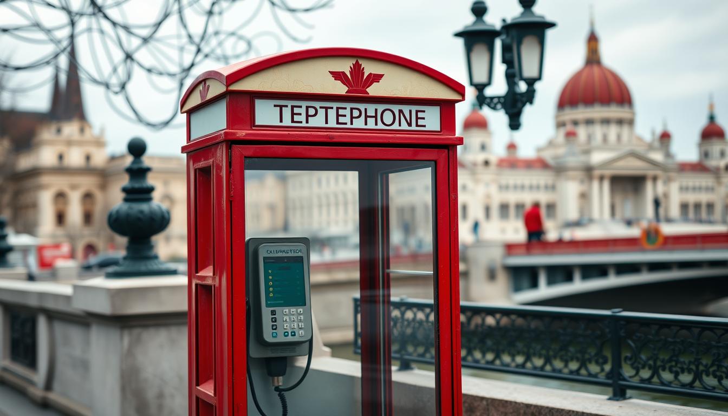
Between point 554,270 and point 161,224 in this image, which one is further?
point 554,270

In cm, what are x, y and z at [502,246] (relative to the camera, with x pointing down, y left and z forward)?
(181, -658, 3944)

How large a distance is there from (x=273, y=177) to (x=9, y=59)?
2142cm

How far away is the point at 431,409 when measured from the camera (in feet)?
11.5

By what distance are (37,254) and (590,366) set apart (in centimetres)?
3581

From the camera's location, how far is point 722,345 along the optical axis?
15.3ft

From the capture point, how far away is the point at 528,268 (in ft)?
131

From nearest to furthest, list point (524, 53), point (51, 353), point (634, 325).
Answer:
point (634, 325) < point (51, 353) < point (524, 53)

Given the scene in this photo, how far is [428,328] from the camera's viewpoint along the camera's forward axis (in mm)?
3891

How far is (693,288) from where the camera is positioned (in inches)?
1560

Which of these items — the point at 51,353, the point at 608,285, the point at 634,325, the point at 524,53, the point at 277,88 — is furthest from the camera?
the point at 608,285

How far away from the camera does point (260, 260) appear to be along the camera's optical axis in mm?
3361

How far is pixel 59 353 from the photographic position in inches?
257

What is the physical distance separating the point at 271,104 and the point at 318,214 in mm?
639

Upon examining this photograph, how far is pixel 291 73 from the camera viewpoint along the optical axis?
317 centimetres

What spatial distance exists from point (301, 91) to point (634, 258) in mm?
35085

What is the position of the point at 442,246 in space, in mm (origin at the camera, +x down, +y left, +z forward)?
(155, -314, 3336)

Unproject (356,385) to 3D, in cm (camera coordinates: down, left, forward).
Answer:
(87, 4, 411)

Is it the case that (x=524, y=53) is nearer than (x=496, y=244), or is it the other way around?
(x=524, y=53)

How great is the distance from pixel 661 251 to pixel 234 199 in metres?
35.0

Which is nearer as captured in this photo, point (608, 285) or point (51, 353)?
point (51, 353)

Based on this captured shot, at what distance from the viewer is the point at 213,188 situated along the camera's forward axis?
3143 millimetres

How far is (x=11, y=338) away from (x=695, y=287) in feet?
121
